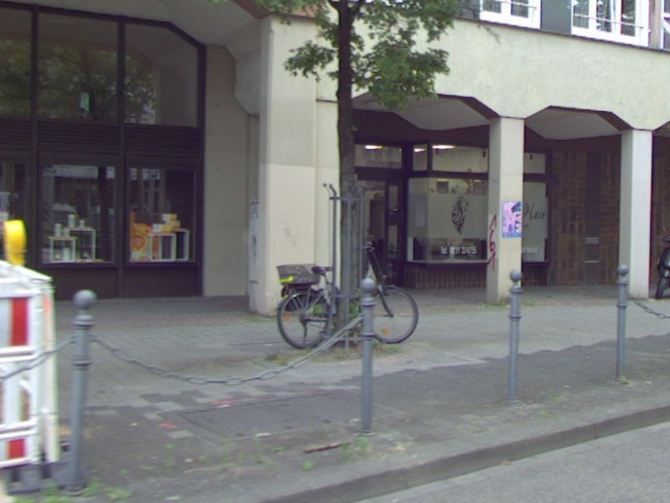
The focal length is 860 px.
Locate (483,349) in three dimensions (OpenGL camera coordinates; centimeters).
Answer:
(164, -103, -949)

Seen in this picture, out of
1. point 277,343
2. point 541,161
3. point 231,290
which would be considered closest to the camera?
point 277,343

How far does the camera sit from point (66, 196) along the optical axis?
14108 millimetres

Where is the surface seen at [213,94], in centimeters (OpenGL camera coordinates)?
(-205, 257, -1458)

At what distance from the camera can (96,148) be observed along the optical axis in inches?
548

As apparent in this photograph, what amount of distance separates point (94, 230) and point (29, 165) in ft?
4.86

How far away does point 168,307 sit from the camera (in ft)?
41.5

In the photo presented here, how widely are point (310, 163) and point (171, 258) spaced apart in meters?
3.30

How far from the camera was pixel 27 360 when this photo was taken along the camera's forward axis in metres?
8.29

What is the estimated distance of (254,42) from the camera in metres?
13.8

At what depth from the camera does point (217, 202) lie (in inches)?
579

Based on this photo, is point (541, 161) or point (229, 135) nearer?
point (229, 135)

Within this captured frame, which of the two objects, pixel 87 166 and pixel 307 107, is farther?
pixel 87 166

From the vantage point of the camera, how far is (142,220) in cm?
1466

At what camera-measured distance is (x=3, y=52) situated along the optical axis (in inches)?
702

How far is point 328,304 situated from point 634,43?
9.24 metres

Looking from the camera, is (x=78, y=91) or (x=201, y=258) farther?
(x=78, y=91)

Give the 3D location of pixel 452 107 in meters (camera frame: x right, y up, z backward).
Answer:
(2.08, 2.44, -15.13)

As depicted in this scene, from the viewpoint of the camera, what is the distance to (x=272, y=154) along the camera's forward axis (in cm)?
1222

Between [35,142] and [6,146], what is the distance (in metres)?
0.45

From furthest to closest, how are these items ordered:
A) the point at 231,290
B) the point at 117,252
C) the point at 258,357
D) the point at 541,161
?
1. the point at 541,161
2. the point at 231,290
3. the point at 117,252
4. the point at 258,357

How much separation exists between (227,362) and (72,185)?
275 inches

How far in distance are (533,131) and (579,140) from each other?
4.17ft
